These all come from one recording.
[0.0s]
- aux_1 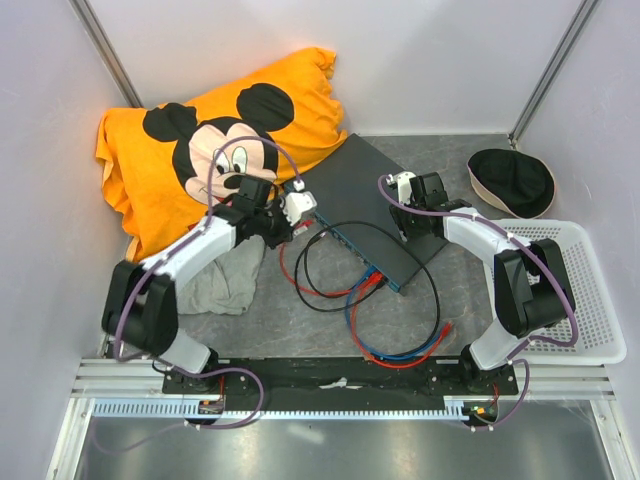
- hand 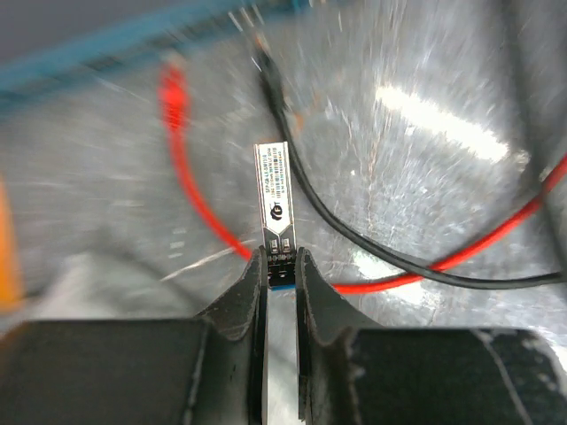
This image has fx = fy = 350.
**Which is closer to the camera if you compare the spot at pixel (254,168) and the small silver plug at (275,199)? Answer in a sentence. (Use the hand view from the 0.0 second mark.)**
Of the spot at pixel (254,168) and the small silver plug at (275,199), nearest the camera position is the small silver plug at (275,199).

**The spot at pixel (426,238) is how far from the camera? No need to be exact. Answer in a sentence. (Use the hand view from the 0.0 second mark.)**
The spot at pixel (426,238) lies at roughly 9 inches from the camera.

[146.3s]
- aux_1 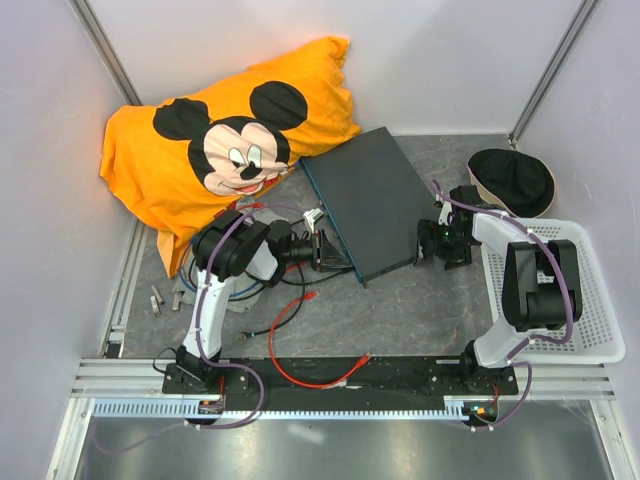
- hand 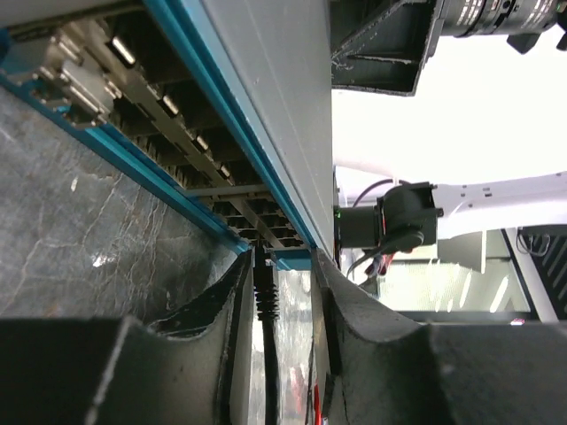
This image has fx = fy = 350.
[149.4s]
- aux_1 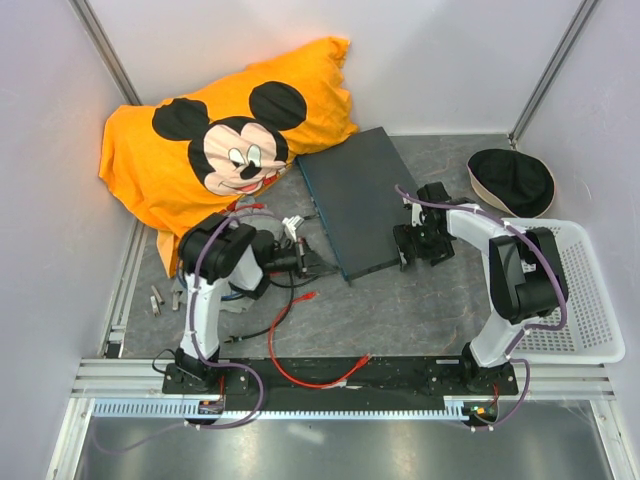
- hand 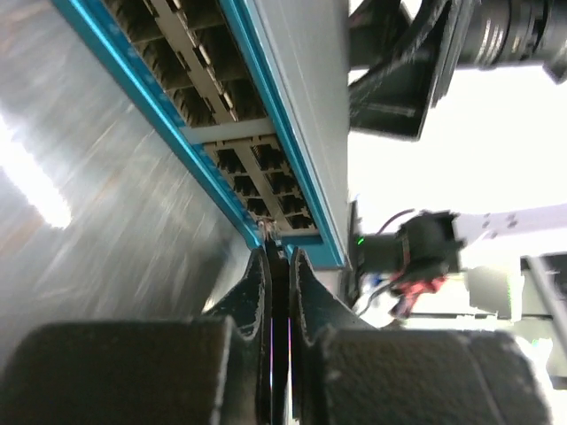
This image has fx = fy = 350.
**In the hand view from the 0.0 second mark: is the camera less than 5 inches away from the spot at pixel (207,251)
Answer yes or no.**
no

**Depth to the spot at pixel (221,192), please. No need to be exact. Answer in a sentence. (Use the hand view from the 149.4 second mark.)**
The camera sees the spot at pixel (221,192) at a depth of 5 inches.

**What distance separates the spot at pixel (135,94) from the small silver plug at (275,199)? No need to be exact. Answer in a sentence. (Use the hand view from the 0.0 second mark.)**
Between the spot at pixel (135,94) and the small silver plug at (275,199), the distance is 6 inches.

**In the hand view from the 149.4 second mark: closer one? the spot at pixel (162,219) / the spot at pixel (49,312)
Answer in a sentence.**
Of the spot at pixel (162,219) and the spot at pixel (49,312), the one in front from the camera's view is the spot at pixel (49,312).

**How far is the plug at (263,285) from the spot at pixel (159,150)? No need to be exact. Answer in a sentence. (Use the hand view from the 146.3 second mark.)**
Measured point to point, the plug at (263,285) and the spot at pixel (159,150) are 3 inches apart.

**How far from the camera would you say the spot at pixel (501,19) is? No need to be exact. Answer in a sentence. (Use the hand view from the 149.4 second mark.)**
The distance between the lens and the spot at pixel (501,19) is 9 inches.

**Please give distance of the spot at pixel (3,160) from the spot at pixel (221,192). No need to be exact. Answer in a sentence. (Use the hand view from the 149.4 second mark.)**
In the real scene, the spot at pixel (3,160) and the spot at pixel (221,192) are separated by 3 inches, point to point.

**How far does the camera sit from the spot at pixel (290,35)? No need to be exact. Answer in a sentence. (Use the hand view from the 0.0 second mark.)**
The z-distance from the camera to the spot at pixel (290,35) is 8 inches.

